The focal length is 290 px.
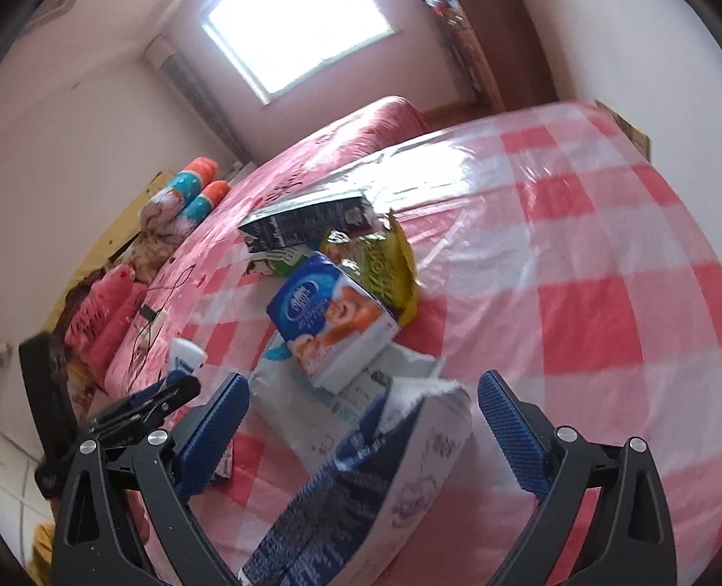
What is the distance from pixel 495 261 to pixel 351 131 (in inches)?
42.62

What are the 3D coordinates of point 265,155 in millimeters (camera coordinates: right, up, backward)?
(-1023, 1467, -2738)

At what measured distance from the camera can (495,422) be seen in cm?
9.0

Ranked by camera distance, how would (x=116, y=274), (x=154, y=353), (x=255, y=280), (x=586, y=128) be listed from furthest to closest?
1. (x=116, y=274)
2. (x=154, y=353)
3. (x=255, y=280)
4. (x=586, y=128)

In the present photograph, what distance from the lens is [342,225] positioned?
0.26 metres

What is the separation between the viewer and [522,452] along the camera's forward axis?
6.7cm

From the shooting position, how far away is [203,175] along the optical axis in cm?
184.6

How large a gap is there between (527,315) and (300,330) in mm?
127

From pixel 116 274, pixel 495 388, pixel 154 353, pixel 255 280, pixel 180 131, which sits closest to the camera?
pixel 495 388

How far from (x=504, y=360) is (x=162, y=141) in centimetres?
324.8

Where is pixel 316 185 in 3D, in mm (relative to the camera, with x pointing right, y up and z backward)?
(-71, 172, -441)

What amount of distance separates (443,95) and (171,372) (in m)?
2.60

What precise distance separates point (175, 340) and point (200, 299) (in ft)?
0.79

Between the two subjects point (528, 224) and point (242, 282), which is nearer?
point (528, 224)

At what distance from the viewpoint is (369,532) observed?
73mm

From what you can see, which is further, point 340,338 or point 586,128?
point 586,128

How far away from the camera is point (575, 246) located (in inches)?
5.81

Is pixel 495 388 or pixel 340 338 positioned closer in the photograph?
pixel 495 388

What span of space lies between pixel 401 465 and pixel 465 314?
0.11m

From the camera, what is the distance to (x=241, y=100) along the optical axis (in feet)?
7.48

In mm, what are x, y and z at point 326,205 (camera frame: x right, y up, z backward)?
(-32, 79, -254)

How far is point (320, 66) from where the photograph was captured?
196.3 centimetres

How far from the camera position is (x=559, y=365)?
117mm
